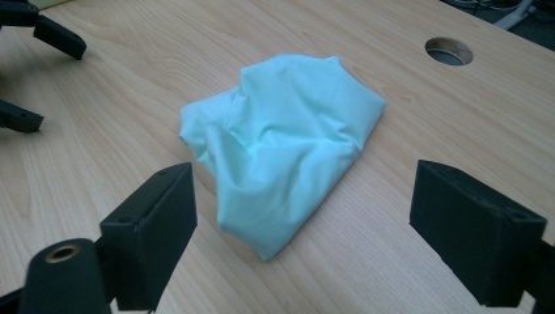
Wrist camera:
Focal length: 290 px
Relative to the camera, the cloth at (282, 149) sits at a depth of twenty centimetres.
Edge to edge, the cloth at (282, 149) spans twelve centimetres.
